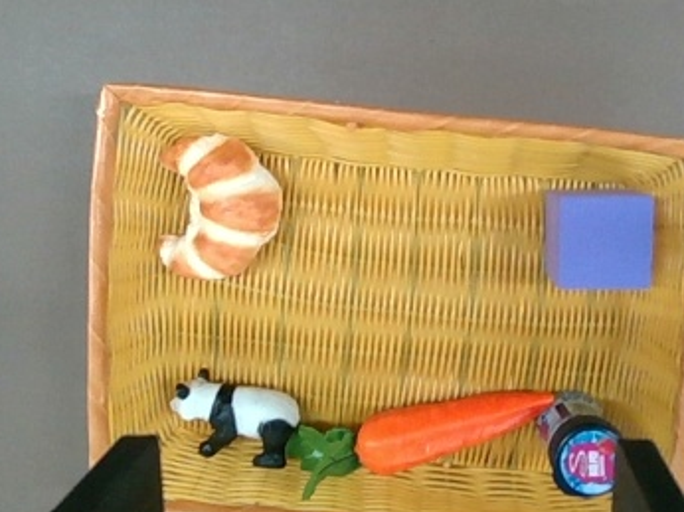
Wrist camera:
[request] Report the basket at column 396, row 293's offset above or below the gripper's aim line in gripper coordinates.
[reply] 44 mm down
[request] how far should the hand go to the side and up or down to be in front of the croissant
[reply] 122 mm to the left, 32 mm up
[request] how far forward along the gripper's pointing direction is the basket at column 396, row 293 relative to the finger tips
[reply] 389 mm
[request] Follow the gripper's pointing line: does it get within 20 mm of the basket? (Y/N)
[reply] N
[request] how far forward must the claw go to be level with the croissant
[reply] 343 mm
